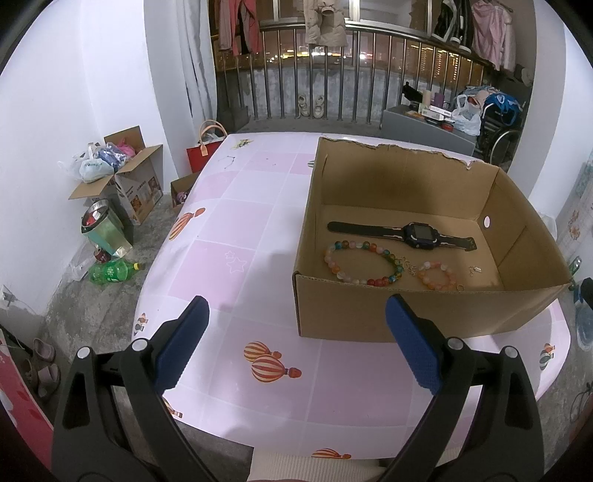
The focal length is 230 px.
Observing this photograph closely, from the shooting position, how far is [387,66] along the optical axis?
5.235 ft

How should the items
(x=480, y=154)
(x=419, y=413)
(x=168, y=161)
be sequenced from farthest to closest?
(x=480, y=154)
(x=168, y=161)
(x=419, y=413)

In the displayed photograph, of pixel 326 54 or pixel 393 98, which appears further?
pixel 393 98

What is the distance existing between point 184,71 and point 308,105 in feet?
4.65

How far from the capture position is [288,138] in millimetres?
559

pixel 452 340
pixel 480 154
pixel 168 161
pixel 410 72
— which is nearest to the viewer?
pixel 452 340

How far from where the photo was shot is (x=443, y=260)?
26.9cm

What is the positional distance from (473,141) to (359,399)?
126.6cm

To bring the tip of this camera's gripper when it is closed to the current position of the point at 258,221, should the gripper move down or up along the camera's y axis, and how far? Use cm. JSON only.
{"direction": "up", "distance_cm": 5.8}

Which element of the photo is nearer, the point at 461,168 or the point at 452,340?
the point at 452,340

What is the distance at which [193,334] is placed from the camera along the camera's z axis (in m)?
0.08

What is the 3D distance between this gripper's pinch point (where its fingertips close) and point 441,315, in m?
0.11

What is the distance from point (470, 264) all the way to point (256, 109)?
2418 millimetres

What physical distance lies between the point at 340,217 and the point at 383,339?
19.2cm

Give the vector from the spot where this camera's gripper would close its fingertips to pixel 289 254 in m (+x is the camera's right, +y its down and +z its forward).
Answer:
(-0.010, -0.013, 0.159)

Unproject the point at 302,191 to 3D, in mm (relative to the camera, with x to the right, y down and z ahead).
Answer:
(9, -77, 385)

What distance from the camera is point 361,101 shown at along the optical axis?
1930mm

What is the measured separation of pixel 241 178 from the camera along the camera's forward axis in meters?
0.43

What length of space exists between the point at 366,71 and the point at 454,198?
2.11m

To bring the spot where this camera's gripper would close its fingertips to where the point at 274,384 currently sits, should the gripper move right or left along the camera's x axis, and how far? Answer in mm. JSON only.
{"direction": "left", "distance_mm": 21}

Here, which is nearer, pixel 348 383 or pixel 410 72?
pixel 348 383

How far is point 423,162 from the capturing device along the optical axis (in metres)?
0.28

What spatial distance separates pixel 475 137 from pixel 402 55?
4.211ft

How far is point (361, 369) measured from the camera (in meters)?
0.19

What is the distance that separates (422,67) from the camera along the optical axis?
148.7 cm

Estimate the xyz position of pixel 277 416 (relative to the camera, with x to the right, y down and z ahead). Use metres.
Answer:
(-0.018, 0.163, 0.160)

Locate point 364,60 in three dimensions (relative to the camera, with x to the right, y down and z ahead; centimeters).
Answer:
(63.5, -167.0, 161.7)
